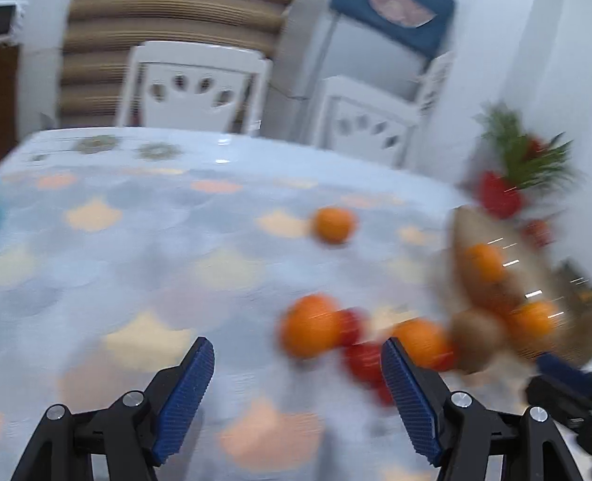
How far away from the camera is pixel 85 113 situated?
1.272 m

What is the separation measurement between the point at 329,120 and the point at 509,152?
1.728 feet

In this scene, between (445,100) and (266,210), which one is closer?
(266,210)

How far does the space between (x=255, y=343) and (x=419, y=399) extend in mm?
129

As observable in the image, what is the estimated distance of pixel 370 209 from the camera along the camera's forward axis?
0.393 metres

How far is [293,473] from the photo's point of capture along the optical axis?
0.118m

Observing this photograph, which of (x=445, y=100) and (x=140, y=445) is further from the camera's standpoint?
(x=445, y=100)

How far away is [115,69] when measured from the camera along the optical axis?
119.2cm

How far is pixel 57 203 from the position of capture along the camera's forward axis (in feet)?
0.715

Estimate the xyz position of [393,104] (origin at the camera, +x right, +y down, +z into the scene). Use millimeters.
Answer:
(299, -428, 794)

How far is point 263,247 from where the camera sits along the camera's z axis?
26.2 cm

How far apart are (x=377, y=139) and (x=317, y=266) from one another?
2.311 ft

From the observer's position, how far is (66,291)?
15.7 centimetres

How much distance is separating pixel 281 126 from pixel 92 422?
124.1 cm

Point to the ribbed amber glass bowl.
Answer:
(509, 297)

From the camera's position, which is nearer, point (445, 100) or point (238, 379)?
point (238, 379)

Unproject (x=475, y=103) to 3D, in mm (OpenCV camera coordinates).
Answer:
(553, -445, 709)

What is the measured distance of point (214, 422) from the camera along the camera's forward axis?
5.14 inches
